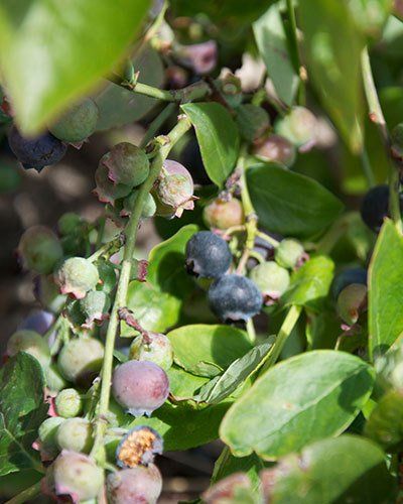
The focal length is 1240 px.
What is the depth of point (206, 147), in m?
0.325
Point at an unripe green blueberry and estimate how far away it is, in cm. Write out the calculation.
Position in the image: (173, 190)
Edges: (172, 216), (175, 161)
Span in pixels = sqrt((175 - 172)**2 + (216 - 161)**2) = 55 px
Real span ~ 1.3 cm
Depth = focal length * real span / span in pixels = 1240 * 1.3 / 55 = 29.3 cm
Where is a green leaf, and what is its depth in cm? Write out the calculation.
Position in the image: (298, 404)
Edges: (224, 441), (371, 368)
Span in pixels = sqrt((371 - 224)**2 + (441 - 368)**2) = 164 px
Real span ~ 3.6 cm
Depth = focal length * real span / span in pixels = 1240 * 3.6 / 164 = 27.2 cm
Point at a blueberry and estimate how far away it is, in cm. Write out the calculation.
Position in the image: (36, 149)
Edges: (8, 142), (63, 155)
Span in pixels = sqrt((63 - 8)**2 + (155 - 142)**2) = 57 px
Real span ~ 1.4 cm
Depth = focal length * real span / span in pixels = 1240 * 1.4 / 57 = 30.5 cm
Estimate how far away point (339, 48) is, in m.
0.211
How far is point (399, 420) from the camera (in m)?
0.267
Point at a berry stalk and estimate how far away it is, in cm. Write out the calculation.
Position in the image: (124, 279)
Edges: (91, 452), (181, 116)
Span in pixels = sqrt((181 - 91)**2 + (452 - 116)**2) = 348 px
Real span ~ 8.2 cm
Depth = focal length * real span / span in pixels = 1240 * 8.2 / 348 = 29.2 cm
